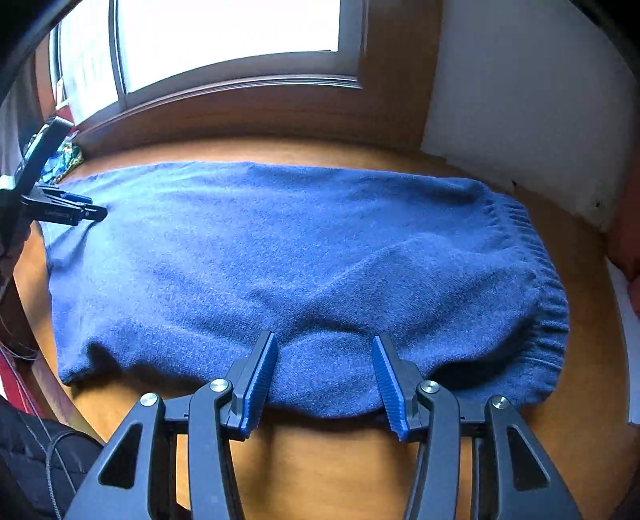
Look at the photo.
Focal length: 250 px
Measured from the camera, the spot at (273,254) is 6 in away.
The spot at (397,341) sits 4 in from the camera.
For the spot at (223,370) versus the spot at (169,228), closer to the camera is the spot at (223,370).
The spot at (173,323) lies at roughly 5 in from the camera.
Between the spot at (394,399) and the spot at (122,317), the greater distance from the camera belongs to the spot at (122,317).
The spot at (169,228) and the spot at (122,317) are 3 in apart.
